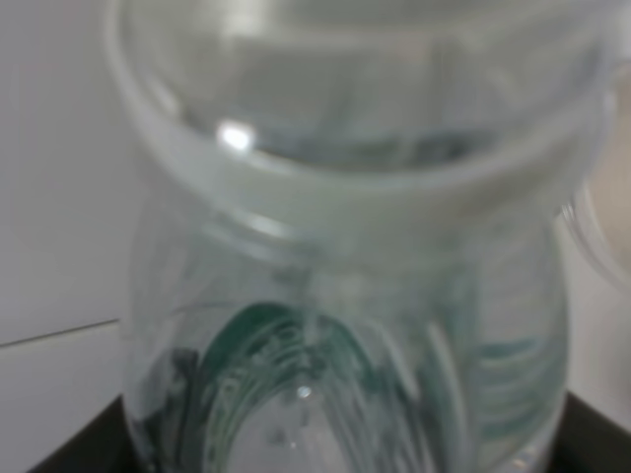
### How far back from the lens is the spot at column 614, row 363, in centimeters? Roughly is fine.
30

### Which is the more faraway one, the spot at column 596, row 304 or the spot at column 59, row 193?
spot at column 596, row 304

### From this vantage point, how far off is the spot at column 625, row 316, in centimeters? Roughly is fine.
29

